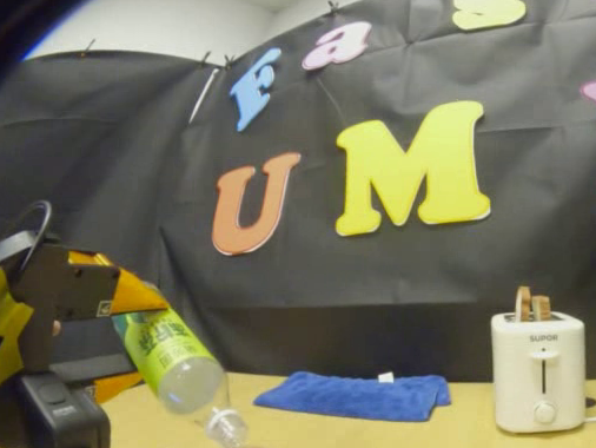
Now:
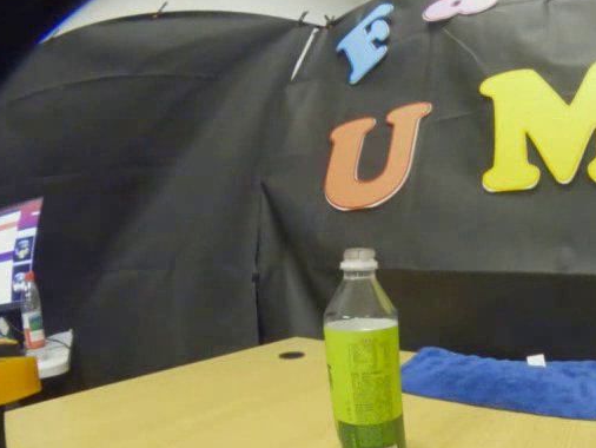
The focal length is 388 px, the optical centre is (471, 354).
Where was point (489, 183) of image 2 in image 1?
[341, 228]
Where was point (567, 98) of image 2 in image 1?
[405, 146]
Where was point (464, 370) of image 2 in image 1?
[321, 388]
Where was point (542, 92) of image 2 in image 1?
[385, 142]
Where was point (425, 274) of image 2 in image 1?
[292, 309]
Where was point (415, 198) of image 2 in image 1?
[284, 242]
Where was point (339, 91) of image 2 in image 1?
[228, 138]
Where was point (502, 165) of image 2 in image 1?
[351, 212]
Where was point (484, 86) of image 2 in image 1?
[340, 138]
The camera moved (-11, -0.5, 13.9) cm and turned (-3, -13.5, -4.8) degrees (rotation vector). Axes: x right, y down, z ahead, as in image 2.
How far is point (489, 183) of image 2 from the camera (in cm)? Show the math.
In image 1: (341, 228)
Lens distortion: too large to triangulate
Estimated depth: about 70.1 cm
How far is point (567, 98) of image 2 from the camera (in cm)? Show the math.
In image 1: (405, 146)
Lens distortion: too large to triangulate
Estimated depth: about 57.2 cm
